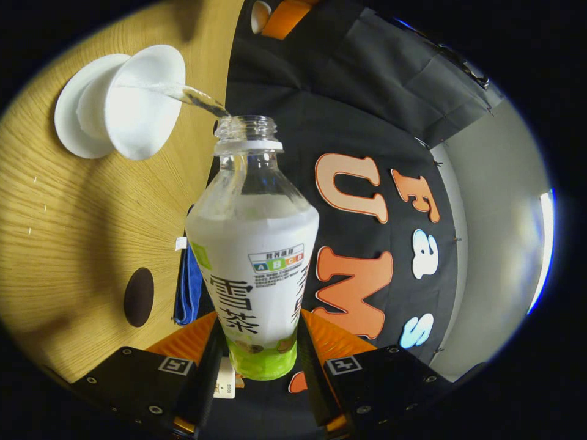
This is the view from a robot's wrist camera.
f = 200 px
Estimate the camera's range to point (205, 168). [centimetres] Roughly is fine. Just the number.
54
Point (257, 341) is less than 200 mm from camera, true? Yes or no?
yes
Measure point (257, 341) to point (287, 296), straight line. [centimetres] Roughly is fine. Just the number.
4
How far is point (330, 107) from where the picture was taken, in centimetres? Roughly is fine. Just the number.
80
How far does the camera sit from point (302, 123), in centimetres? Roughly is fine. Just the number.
74
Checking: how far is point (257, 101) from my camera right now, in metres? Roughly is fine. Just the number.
0.70
